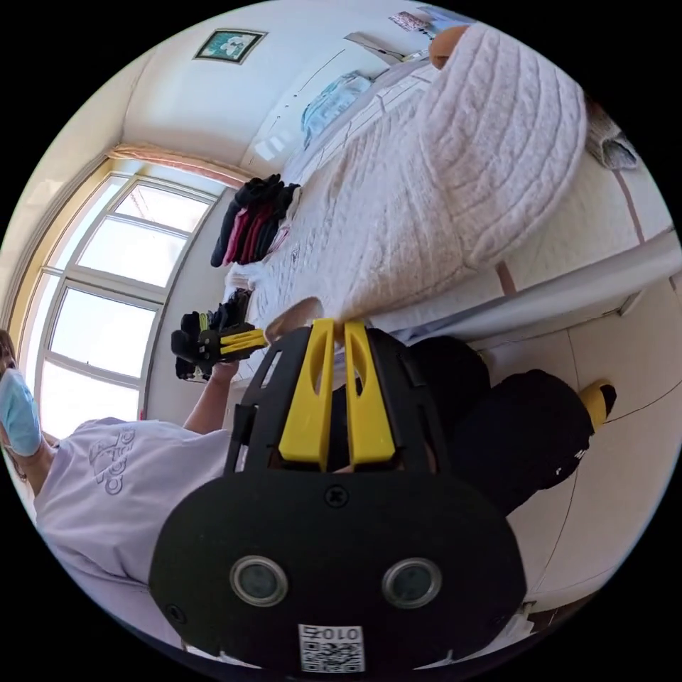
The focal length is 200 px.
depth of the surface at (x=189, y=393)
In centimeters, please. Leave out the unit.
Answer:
113.9
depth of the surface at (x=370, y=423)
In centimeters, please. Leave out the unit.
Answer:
6.9
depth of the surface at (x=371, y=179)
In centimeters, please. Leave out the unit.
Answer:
24.9
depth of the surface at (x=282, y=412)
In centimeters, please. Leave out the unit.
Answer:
7.1
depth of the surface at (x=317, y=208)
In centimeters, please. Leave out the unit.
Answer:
39.4
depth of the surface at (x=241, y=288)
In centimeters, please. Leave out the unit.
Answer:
80.1
